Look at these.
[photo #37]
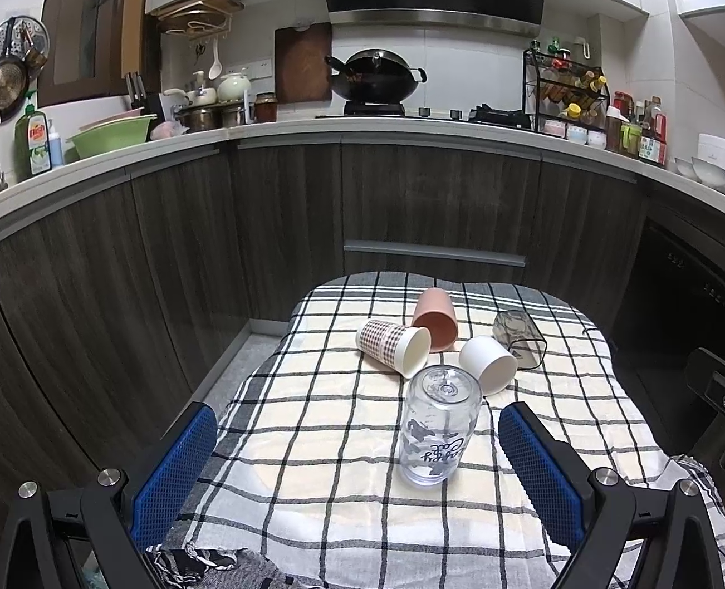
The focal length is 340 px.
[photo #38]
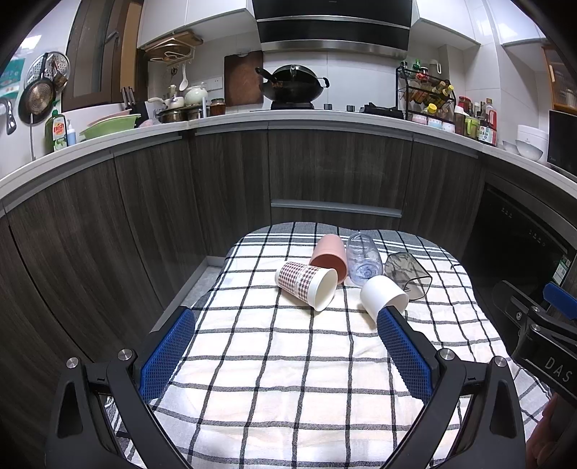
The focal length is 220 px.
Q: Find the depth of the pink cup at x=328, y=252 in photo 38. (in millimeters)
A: About 386 mm.
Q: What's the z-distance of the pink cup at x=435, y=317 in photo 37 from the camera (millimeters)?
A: The pink cup at x=435, y=317 in photo 37 sits about 504 mm away.
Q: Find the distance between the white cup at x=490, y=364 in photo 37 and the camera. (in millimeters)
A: It's 405 mm away.
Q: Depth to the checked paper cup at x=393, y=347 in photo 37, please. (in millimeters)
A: About 448 mm.
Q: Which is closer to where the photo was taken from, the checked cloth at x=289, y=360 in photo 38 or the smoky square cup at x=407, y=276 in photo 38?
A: The checked cloth sits closer.
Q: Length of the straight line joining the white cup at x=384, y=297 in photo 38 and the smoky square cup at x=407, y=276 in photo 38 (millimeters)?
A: Somewhere around 116 mm.
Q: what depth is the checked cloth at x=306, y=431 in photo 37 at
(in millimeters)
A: About 381 mm.
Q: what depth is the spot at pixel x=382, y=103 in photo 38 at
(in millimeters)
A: About 1083 mm.
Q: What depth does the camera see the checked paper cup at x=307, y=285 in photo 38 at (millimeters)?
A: Its depth is about 339 mm.
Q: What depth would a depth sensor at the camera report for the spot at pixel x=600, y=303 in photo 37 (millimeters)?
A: Around 1001 mm.
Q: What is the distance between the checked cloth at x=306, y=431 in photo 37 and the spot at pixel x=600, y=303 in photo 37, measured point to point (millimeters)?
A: Just about 1111 mm.
